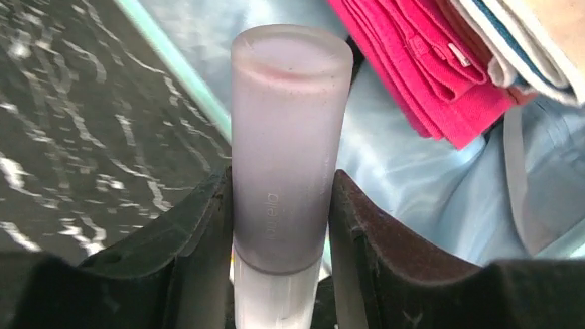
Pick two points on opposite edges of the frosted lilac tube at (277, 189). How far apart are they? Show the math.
Physical size ~ 2.9 cm
Edge pixels: (233, 189), (332, 189)
Apparent size = 332 - 233 = 99 px
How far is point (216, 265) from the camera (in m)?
0.10
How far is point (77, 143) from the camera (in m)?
0.36
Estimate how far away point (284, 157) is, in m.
0.11
